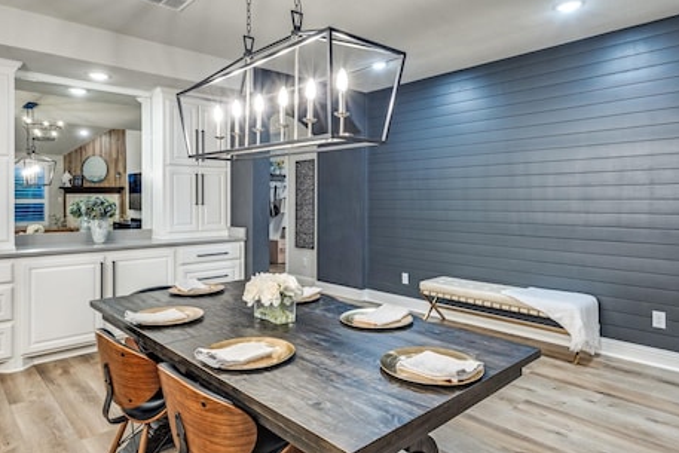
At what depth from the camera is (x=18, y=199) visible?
3748mm

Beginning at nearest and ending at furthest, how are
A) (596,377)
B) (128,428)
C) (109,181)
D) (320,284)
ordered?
(128,428) → (596,377) → (109,181) → (320,284)

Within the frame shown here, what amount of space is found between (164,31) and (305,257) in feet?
13.3

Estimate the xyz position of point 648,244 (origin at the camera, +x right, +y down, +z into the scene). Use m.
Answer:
(2.41, 0.13, 3.59)

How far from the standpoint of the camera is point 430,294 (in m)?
4.47

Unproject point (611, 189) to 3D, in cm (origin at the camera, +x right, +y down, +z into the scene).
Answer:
(223, -31, 375)

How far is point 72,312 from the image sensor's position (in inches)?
146

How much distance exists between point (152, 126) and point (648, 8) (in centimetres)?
430

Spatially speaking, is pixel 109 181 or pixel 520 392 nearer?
pixel 520 392

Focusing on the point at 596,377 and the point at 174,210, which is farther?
the point at 174,210

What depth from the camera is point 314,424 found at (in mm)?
1255

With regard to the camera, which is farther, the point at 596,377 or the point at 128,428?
the point at 596,377

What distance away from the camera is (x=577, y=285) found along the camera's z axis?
13.0 ft

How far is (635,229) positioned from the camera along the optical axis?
364 centimetres

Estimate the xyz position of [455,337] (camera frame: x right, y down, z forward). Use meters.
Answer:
(0.50, 0.48, 1.99)

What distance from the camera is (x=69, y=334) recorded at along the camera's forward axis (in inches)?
146

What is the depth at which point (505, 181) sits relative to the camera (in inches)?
174

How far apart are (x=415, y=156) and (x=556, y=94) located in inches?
63.5

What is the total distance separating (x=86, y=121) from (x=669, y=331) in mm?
5322

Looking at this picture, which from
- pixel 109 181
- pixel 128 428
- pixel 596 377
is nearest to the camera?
pixel 128 428

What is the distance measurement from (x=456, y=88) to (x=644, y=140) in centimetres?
184

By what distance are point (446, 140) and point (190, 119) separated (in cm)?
268

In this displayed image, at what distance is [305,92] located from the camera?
205 centimetres
